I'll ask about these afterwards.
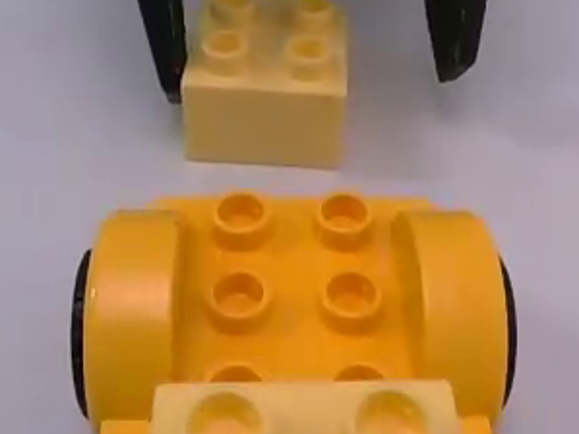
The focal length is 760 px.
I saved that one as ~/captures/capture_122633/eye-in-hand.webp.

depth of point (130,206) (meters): 0.15
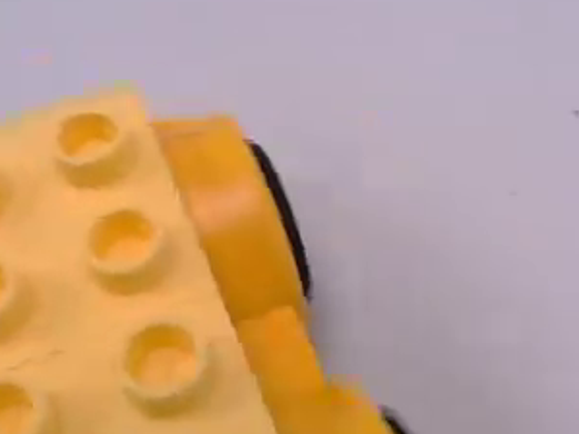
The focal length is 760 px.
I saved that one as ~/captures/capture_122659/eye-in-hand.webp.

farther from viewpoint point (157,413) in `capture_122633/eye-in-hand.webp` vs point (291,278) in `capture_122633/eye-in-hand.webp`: point (291,278) in `capture_122633/eye-in-hand.webp`
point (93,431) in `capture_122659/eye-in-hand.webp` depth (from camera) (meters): 0.07
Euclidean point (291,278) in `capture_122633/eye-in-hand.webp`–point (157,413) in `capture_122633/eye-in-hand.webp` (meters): 0.04
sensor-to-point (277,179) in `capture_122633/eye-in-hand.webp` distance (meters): 0.16
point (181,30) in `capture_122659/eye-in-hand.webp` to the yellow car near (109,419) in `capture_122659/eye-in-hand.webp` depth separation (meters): 0.10
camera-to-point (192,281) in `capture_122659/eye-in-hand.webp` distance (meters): 0.08
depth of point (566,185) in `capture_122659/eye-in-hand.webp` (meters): 0.13
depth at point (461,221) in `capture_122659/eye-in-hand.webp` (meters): 0.13
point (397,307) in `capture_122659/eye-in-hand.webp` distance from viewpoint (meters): 0.12
